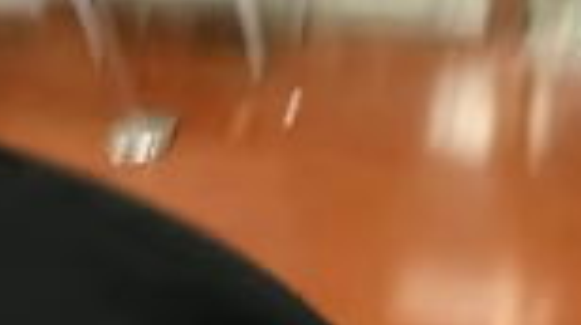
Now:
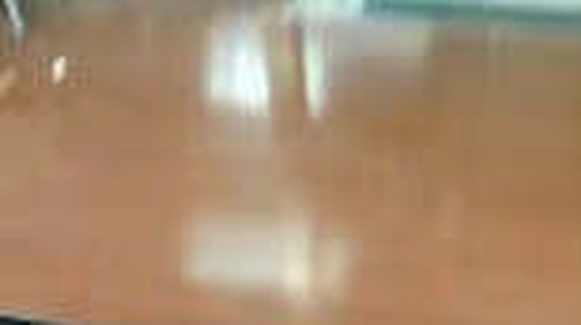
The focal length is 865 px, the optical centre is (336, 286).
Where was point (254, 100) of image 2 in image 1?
[476, 144]
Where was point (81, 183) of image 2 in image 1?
[299, 216]
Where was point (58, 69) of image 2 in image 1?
[291, 107]
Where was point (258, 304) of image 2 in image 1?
out of view
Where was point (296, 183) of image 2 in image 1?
[511, 231]
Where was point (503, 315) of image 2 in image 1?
out of view
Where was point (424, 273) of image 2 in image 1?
out of view
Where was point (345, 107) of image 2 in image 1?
[570, 157]
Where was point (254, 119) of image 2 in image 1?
[474, 163]
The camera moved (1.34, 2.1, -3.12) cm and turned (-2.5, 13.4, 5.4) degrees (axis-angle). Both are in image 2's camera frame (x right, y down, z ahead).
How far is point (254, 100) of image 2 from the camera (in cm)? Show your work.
Match in image 1: (476, 144)
Lens distortion: small
With the camera's turn undone = (476, 144) rotated by (2.5, -13.4, -5.4) degrees = (257, 103)
Disparity in x = 257 - 254 = 3 px, too small to triangulate
Estimated depth ≈ 288.6 cm
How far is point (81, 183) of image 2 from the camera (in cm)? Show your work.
Match in image 1: (299, 216)
Lens distortion: small
With the camera's turn undone = (299, 216) rotated by (2.5, -13.4, -5.4) degrees = (81, 188)
Disparity in y = 188 - 183 = 5 px, too small to triangulate
Estimated depth ≈ 258.9 cm
